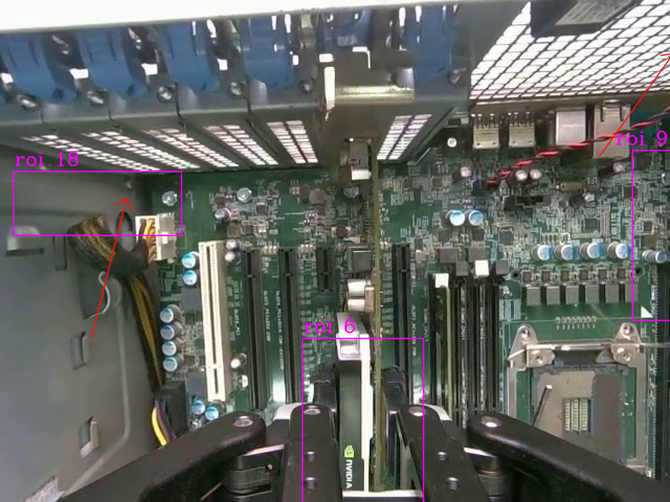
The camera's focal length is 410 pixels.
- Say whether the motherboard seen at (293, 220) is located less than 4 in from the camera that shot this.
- No
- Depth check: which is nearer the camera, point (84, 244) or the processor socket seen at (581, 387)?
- Point (84, 244)
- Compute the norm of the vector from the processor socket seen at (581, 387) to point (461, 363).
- 2.7 in
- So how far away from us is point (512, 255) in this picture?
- 8.8 in
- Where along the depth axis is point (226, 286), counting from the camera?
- 8.9 in
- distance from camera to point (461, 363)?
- 8.8 in
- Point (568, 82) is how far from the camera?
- 6.4 in
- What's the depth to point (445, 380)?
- 8.8 in
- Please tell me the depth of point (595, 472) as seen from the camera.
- 3.1 in
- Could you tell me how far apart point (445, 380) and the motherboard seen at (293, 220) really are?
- 4.7 in
